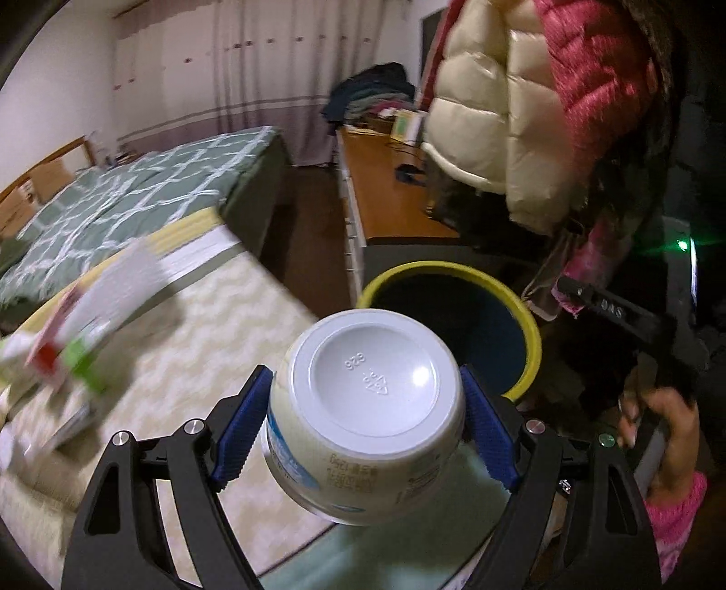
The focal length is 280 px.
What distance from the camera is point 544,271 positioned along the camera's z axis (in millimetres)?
391

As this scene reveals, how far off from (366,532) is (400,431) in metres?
0.123

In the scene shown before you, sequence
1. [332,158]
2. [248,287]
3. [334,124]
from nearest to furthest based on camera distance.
1. [248,287]
2. [334,124]
3. [332,158]

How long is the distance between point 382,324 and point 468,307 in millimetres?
363

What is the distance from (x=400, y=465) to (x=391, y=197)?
0.902 meters

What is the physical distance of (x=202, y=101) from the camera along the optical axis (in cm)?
204.2

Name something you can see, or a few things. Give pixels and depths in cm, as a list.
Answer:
- zigzag-patterned table [204, 326]: 24.4 cm
- white plastic cup [368, 409]: 8.1 cm
- yellow-rimmed dark bin [529, 326]: 32.5 cm
- wooden desk [390, 199]: 86.3 cm
- bed [136, 190]: 101.5 cm

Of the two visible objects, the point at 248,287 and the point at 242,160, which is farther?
the point at 242,160

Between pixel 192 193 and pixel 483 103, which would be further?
pixel 192 193

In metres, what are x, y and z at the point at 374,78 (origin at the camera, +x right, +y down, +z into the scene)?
(0.127, -1.986, 1.934)

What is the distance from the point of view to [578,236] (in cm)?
33.0

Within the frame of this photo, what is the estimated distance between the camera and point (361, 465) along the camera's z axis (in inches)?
2.73

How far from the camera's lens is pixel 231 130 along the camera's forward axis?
2336mm

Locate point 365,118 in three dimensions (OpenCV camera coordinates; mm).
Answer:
(36, -1281, 1683)

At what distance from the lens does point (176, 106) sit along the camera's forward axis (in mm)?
1978

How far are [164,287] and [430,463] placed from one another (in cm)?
33.5

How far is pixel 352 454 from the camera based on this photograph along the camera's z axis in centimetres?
7.0

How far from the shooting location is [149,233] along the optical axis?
0.664 meters
